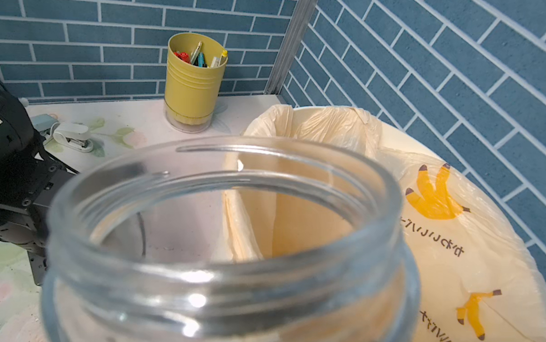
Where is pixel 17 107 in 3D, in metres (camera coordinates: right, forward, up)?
(-0.181, 0.196, 0.042)

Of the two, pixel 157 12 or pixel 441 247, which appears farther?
pixel 157 12

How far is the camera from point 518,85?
1.590 ft

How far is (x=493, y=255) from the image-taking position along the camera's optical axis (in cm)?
31.0

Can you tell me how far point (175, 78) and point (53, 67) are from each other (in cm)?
26.0

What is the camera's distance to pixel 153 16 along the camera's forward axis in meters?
0.62

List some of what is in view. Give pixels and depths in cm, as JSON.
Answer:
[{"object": "banana-print bag", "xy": [473, 286], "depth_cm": 31.3}]

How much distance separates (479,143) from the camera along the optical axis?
53.0 cm

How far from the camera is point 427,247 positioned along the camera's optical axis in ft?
1.21

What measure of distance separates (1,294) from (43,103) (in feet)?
1.37

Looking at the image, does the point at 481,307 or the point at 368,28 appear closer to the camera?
the point at 481,307

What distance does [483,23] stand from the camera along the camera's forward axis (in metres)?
0.51

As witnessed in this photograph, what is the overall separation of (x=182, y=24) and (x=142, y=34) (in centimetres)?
8.9

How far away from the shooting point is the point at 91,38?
58.3 centimetres

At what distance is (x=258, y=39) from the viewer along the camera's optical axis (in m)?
0.80

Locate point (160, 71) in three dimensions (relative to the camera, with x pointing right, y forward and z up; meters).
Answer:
(-0.270, 0.713, 0.220)

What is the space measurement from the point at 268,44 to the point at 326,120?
0.55 meters

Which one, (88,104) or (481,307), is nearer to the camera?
(481,307)
